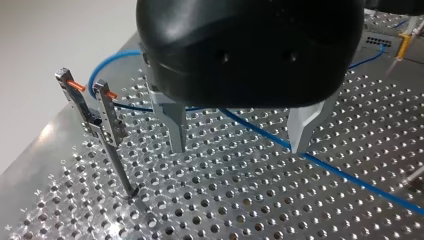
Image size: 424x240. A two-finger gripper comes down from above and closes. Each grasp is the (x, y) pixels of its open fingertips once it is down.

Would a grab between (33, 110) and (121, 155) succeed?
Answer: No

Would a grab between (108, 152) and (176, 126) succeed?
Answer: No

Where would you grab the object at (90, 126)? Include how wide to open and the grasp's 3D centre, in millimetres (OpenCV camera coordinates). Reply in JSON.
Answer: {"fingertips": [[73, 140], [111, 80]], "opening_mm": 55, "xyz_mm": [-83, -13, 209]}

